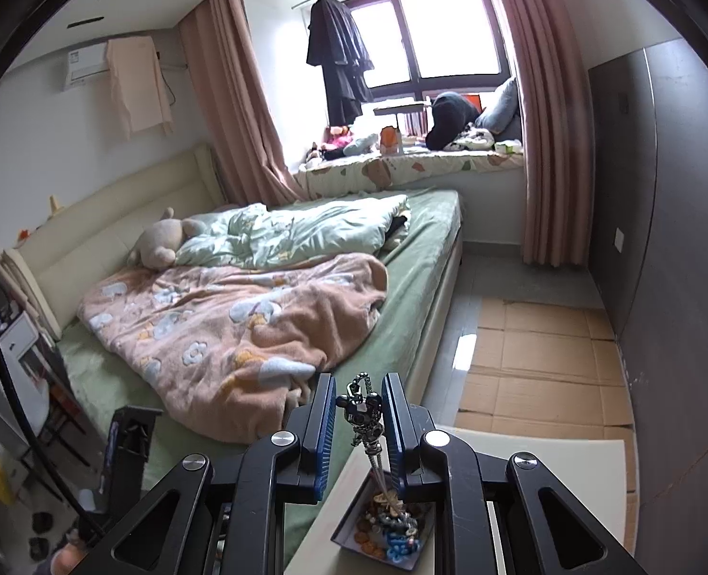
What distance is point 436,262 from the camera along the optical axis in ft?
2.969

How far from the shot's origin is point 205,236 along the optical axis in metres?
1.347

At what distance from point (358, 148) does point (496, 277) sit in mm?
1416

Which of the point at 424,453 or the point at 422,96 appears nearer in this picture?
the point at 424,453

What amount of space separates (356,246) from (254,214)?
27.96 inches

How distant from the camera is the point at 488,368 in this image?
98.4 cm

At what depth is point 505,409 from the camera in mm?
815

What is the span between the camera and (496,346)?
1.065m

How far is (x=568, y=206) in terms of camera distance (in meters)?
1.190

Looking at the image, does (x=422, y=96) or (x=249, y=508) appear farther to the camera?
(x=422, y=96)

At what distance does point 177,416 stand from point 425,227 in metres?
1.008

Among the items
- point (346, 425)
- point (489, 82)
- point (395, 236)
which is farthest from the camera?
point (489, 82)

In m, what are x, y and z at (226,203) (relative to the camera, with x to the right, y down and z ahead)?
(-1.081, -0.732, 2.269)

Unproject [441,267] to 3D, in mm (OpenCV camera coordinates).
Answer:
(306, -70, 994)

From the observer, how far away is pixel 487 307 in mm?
1283

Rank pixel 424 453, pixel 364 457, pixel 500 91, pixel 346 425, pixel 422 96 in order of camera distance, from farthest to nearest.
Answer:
1. pixel 422 96
2. pixel 500 91
3. pixel 346 425
4. pixel 364 457
5. pixel 424 453

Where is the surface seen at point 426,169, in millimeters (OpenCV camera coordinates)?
(412, -687, 1568)

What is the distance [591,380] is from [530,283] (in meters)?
0.698

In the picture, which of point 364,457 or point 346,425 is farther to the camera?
point 346,425

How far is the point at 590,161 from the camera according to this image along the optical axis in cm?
101.6

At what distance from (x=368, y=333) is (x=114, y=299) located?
4.449 ft

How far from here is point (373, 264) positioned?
769 mm

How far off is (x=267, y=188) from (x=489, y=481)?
2.186 meters
